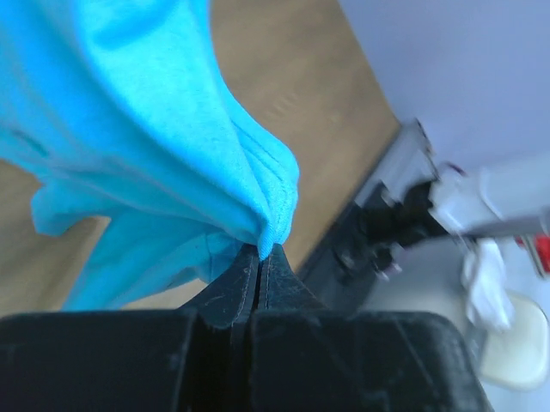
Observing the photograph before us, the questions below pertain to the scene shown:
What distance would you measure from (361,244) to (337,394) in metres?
0.553

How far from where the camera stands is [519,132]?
2.154ft

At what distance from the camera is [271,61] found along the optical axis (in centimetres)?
50.1

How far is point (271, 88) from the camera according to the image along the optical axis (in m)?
0.494

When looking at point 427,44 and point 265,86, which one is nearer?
point 265,86

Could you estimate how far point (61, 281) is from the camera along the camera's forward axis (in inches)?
11.46

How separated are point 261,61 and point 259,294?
46.8 centimetres

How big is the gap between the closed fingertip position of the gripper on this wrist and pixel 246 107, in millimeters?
346

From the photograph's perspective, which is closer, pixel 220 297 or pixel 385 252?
pixel 220 297

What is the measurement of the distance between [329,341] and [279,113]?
0.492m

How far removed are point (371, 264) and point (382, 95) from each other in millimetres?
365

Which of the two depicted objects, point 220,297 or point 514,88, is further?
point 514,88

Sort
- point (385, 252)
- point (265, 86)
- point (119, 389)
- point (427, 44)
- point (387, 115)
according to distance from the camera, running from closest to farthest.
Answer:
1. point (119, 389)
2. point (265, 86)
3. point (385, 252)
4. point (427, 44)
5. point (387, 115)

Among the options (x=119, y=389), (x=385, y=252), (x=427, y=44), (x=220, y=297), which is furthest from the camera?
(x=427, y=44)

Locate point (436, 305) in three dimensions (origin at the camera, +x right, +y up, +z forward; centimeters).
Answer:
(35.0, -20.8, 73.7)

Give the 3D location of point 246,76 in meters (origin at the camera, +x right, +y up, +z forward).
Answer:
(-0.043, 0.186, 0.464)

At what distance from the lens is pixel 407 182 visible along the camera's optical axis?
2.374 feet

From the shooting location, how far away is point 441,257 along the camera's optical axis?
0.785m

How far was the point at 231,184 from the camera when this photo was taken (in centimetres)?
12.9

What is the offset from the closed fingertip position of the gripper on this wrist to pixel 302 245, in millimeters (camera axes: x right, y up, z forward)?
(42, -35, 342)

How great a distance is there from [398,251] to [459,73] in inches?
14.39

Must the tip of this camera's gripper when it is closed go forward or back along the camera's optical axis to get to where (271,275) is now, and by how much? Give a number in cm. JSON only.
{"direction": "back", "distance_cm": 5.0}

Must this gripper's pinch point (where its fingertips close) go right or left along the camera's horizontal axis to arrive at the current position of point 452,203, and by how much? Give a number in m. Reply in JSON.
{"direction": "right", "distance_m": 0.232}

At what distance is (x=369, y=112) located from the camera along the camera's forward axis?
0.667 metres

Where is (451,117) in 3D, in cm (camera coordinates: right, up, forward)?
(36.9, 19.9, 70.6)

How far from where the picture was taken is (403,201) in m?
0.500

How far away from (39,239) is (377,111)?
61.9cm
